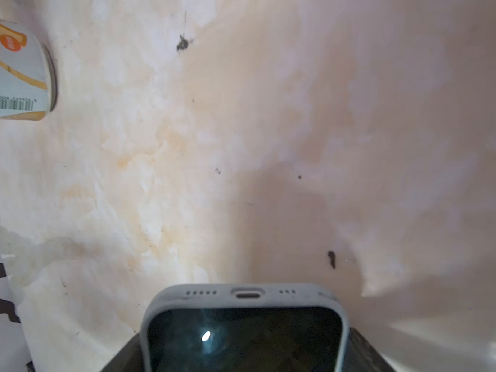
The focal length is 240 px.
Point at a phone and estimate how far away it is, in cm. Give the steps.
Pixel: (244, 348)
Endpoints: (143, 357), (342, 357)
Size in the image = 342 - 143 = 199 px
Real size ≈ 7.0 cm
Depth = focal length × real size / size in the image = 240 × 7.0 / 199 = 8.4 cm
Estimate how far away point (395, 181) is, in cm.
7.9
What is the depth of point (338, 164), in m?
0.087
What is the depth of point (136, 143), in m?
0.151
